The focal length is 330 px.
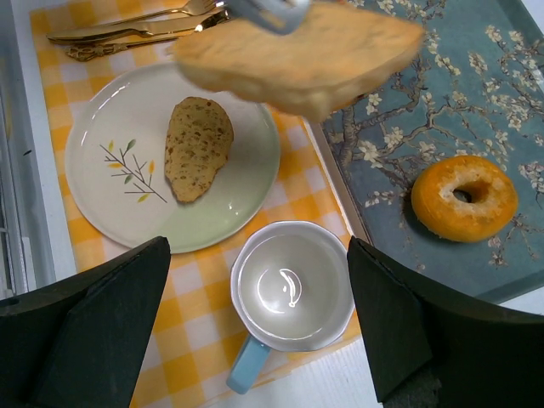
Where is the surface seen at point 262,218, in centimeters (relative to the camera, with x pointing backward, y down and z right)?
(-33.1, 0.9, -1.0)

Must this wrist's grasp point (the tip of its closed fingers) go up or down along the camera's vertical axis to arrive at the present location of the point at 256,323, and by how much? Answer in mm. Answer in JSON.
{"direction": "down", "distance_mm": 53}

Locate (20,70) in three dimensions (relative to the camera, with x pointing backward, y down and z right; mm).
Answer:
(-366, -154, -279)

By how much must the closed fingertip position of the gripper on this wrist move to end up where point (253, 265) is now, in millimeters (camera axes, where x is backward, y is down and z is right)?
(-79, 22, -6)

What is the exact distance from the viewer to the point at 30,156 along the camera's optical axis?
1.135ft

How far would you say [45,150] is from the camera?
0.340 meters

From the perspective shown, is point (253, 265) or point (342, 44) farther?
point (253, 265)

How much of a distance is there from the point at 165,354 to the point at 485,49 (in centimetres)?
49.6

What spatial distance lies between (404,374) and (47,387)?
0.285 ft

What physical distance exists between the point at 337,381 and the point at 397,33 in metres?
0.280

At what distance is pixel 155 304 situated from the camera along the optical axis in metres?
0.131

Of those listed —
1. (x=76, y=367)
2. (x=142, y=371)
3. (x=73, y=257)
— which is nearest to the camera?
(x=76, y=367)

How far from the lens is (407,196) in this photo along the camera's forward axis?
348mm

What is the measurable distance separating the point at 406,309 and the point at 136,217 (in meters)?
0.283

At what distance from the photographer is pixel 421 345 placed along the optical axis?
0.082 m

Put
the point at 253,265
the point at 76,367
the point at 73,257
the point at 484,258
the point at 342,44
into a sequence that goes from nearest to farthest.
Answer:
the point at 76,367, the point at 342,44, the point at 253,265, the point at 73,257, the point at 484,258

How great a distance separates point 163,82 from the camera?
361mm

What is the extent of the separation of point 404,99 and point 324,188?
0.491ft

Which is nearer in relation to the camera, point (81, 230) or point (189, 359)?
point (189, 359)

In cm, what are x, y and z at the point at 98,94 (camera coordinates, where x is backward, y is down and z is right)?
(-34.5, -12.0, -18.2)

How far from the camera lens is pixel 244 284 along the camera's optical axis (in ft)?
0.706

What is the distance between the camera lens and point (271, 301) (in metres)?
0.292

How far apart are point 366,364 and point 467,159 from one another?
8.64 inches

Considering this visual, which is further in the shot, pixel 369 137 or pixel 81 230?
pixel 369 137

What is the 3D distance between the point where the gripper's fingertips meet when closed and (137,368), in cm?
6.6

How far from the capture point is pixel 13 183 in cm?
34.3

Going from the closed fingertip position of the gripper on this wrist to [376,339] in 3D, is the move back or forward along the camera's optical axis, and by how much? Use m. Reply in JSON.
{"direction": "back", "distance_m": 0.037}
